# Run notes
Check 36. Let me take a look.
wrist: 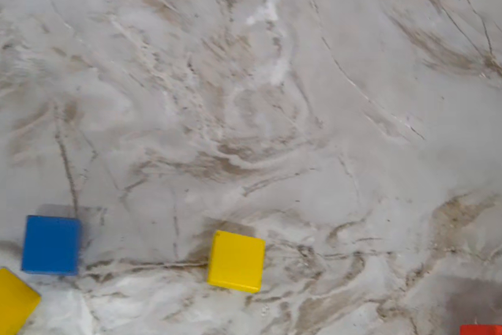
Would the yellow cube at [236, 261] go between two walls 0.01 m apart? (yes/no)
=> no
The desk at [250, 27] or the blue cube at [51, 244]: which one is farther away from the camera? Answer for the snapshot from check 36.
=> the desk
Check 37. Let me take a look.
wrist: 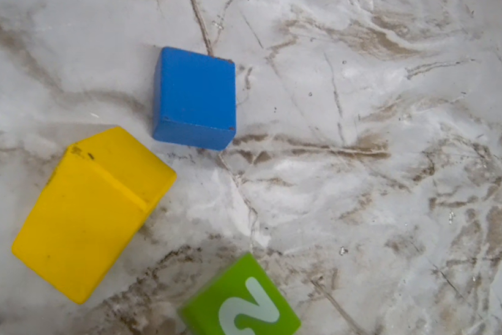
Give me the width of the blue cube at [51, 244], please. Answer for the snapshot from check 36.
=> around 0.031 m
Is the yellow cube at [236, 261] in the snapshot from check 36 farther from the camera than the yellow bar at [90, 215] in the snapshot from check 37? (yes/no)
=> yes
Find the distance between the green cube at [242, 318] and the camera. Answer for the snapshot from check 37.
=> around 0.137 m
